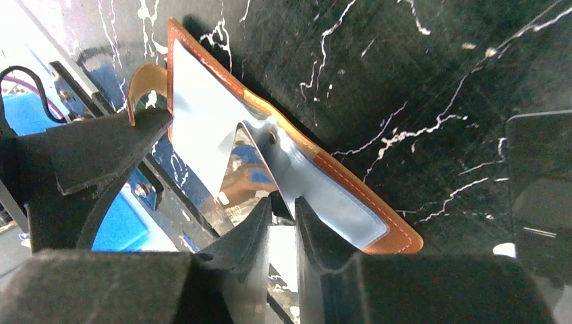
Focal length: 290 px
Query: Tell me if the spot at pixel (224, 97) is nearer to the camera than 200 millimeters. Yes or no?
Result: yes
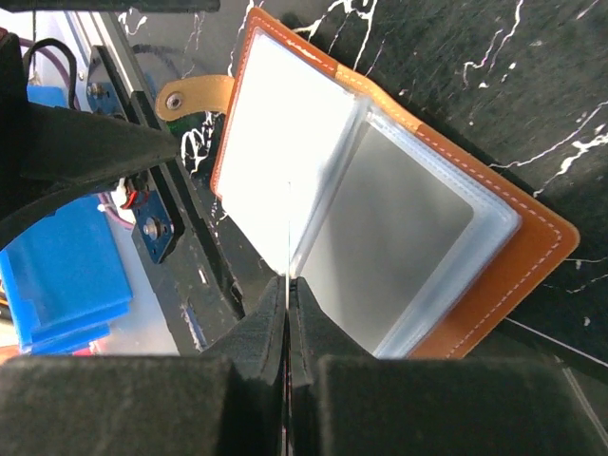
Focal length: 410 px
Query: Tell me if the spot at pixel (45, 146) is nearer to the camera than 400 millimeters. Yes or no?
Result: yes
